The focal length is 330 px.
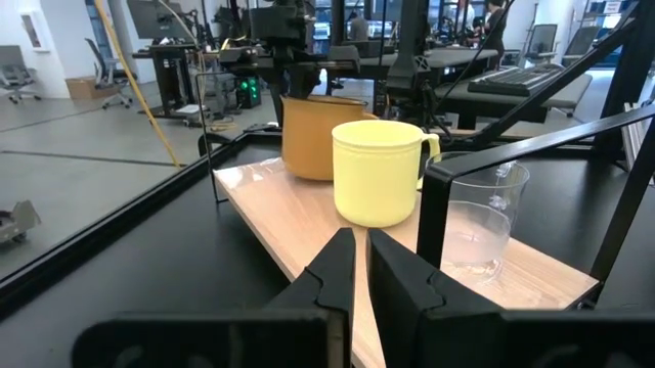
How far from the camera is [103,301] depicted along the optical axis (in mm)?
319

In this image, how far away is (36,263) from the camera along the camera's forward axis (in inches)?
13.67

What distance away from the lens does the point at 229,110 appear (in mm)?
5029

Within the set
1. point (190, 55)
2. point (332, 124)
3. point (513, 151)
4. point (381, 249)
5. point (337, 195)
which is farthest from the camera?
point (190, 55)

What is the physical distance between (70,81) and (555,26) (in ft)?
21.985

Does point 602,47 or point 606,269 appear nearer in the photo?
point 606,269

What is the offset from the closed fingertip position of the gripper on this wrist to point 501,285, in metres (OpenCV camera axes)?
(0.124, 0.058, 0.146)

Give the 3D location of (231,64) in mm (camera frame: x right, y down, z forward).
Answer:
(-128, -160, 432)

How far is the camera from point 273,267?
1.177 feet

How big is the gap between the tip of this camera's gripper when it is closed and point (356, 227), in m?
0.231

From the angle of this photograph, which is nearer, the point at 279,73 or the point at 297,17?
the point at 297,17

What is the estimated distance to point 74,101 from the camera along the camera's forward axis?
5263 millimetres

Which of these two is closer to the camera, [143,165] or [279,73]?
[279,73]

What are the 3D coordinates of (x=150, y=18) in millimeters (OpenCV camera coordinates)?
(-2037, -1918, 3733)

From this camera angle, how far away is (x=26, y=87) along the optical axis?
16.711 feet

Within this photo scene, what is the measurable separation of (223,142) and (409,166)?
50.9 centimetres

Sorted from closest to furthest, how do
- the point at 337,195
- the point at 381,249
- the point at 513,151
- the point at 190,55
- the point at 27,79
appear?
the point at 381,249, the point at 513,151, the point at 337,195, the point at 190,55, the point at 27,79

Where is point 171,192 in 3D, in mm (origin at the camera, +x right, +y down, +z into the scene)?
(-257, 9, 535)

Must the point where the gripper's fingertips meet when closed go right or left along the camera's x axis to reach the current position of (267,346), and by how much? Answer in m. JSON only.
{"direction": "left", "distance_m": 0.017}

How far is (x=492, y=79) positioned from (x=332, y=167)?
30.46 inches

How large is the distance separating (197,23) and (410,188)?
4.585 metres

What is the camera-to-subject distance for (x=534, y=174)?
0.565 metres

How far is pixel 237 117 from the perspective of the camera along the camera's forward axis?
4.671 metres

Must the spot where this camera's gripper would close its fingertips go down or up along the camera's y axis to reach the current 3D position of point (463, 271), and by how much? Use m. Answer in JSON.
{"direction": "down", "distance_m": 0.050}

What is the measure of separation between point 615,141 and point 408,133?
1.720ft

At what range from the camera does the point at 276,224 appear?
1.151 feet

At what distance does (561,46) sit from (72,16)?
6.689m
